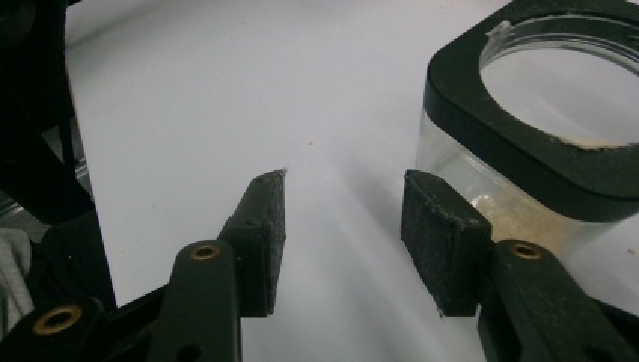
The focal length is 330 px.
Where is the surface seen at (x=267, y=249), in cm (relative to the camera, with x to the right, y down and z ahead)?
(-1.2, 1.6, 7.5)

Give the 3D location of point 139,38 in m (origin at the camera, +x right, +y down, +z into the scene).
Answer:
(-0.170, -0.135, 0.309)

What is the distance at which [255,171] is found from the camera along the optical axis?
205 mm

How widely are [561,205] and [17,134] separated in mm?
441

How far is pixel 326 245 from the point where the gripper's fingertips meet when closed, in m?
0.07

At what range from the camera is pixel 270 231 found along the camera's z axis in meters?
0.08

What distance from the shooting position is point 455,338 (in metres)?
0.14

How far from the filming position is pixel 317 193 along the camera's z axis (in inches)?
7.41

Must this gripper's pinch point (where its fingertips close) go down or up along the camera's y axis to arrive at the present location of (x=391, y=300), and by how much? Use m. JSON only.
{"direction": "down", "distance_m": 0.049}

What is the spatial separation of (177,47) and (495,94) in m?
0.26

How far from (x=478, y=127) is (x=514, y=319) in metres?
0.06

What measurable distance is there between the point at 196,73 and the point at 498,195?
0.24 meters

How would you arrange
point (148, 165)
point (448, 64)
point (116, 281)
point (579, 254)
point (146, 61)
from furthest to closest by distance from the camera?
point (146, 61), point (148, 165), point (116, 281), point (579, 254), point (448, 64)

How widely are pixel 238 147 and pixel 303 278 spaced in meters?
0.10

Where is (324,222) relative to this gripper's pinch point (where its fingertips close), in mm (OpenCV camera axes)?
(-6, 16, 66)

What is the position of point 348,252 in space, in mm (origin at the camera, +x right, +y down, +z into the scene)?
(15, 37, 167)

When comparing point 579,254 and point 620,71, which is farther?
point 620,71

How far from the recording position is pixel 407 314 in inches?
5.78

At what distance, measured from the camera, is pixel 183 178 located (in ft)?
0.70

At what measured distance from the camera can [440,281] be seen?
0.259 ft

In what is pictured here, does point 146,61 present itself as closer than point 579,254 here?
No

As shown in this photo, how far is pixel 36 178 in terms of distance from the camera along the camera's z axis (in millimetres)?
360

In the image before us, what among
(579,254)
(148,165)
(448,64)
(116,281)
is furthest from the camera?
(148,165)

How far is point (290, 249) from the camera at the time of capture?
17.4 cm

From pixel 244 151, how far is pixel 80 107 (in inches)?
6.58

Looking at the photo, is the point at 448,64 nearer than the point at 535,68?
Yes

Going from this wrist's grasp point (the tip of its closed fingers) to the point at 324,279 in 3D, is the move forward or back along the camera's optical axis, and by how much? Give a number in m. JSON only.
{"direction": "forward", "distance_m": 0.050}
